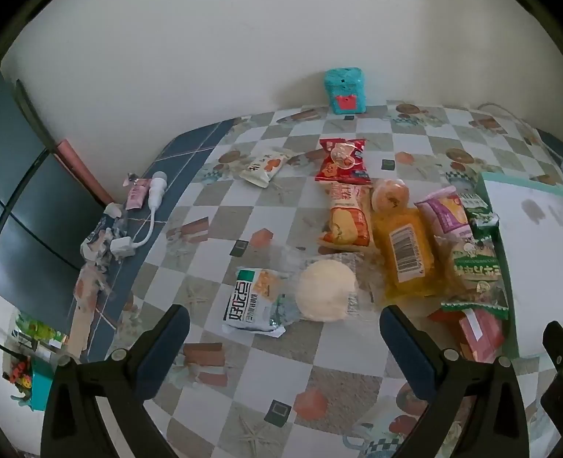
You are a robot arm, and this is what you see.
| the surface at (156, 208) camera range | 415 millimetres |
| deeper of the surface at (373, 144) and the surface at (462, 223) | the surface at (373, 144) |
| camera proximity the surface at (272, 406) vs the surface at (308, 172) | the surface at (272, 406) |
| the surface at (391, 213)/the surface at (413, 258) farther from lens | the surface at (391, 213) |
